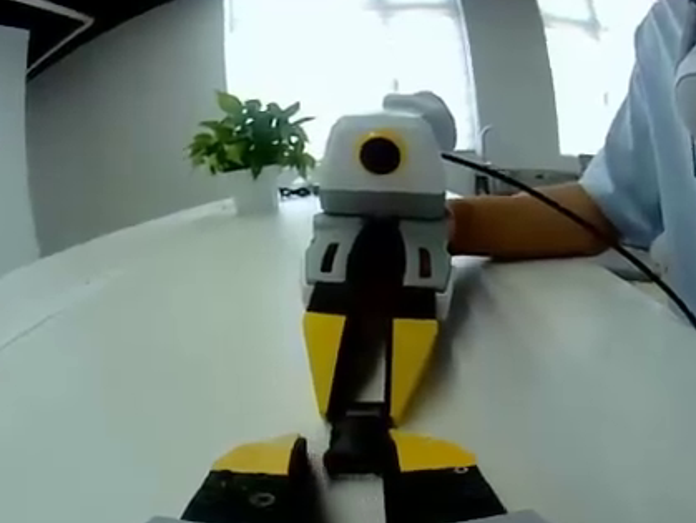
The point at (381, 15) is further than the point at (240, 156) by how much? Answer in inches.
51.1
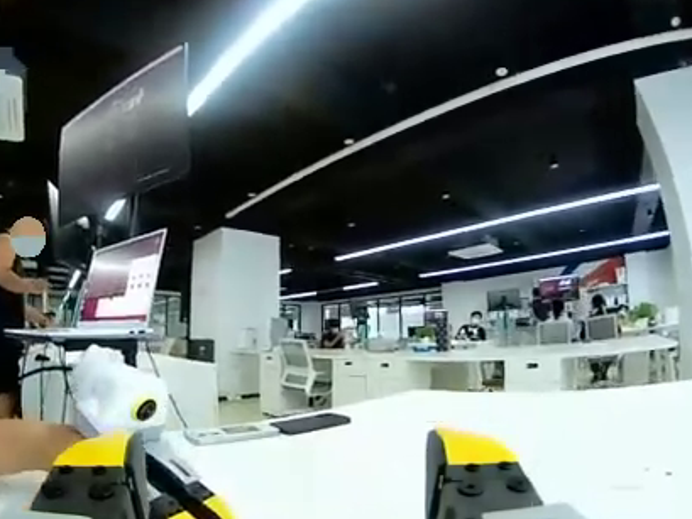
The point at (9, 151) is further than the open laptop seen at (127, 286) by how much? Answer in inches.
63.0
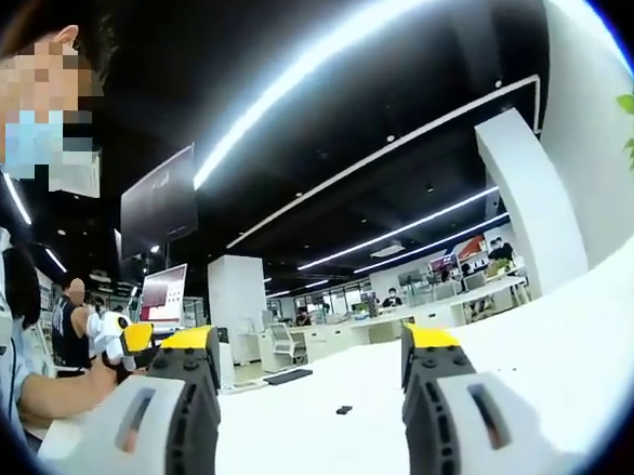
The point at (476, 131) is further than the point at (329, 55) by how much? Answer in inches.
42.7
